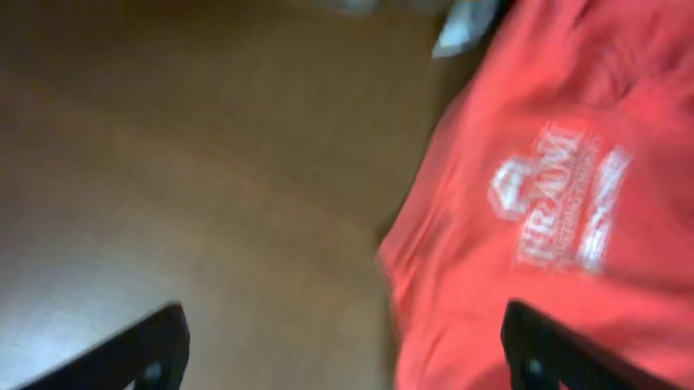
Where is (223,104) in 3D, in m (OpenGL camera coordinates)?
(-0.097, 0.072, -0.276)

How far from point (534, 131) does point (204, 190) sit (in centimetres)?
25.5

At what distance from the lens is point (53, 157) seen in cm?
26.6

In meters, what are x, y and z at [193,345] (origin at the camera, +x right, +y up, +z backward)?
(-0.114, -0.110, -0.258)

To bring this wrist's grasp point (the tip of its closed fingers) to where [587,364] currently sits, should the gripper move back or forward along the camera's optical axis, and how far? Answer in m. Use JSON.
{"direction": "back", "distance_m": 0.032}

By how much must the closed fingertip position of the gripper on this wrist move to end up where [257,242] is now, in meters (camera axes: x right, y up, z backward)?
(-0.067, -0.001, -0.172)

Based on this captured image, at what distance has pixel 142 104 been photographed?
27.3 centimetres

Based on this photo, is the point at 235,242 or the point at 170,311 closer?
the point at 170,311

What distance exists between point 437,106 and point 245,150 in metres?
0.156

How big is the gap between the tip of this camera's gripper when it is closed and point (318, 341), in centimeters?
18.5

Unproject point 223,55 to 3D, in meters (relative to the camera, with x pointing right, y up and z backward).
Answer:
(-0.099, 0.112, -0.279)

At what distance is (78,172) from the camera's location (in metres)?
0.266

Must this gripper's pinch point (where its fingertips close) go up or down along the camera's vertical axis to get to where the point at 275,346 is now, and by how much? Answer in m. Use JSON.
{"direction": "down", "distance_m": 0.078}

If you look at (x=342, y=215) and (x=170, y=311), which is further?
(x=342, y=215)

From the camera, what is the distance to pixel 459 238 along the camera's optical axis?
262mm

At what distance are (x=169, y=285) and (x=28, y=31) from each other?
228 millimetres

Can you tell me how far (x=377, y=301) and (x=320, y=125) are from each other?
0.144m

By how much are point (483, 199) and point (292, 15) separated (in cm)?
21.1

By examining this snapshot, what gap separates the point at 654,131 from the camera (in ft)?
0.890

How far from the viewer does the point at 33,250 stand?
259 mm

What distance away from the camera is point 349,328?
0.264m

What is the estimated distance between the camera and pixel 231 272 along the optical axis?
26.4 centimetres

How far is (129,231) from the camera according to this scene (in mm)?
263

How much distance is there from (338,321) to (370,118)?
6.24 inches
